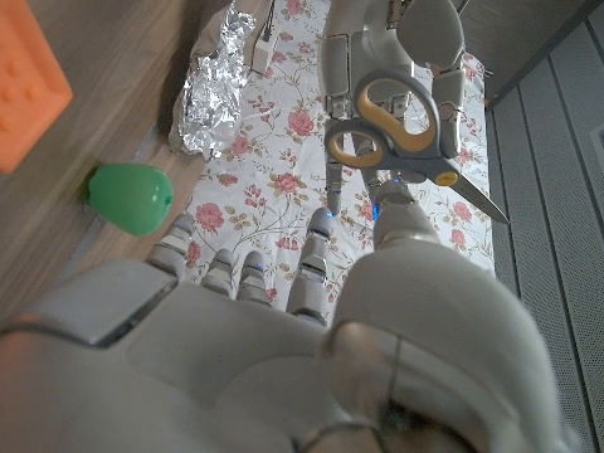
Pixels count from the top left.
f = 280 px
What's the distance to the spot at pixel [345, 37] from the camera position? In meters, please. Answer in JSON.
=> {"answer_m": 0.257}
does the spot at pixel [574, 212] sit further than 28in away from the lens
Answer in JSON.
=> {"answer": true}
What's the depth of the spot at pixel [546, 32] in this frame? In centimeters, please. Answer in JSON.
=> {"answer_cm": 177.9}
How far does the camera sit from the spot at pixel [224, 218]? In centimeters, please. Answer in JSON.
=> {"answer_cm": 64.9}
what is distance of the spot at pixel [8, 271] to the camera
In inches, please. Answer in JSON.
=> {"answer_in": 8.1}
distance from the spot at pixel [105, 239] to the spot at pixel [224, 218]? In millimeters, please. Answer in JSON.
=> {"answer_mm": 327}
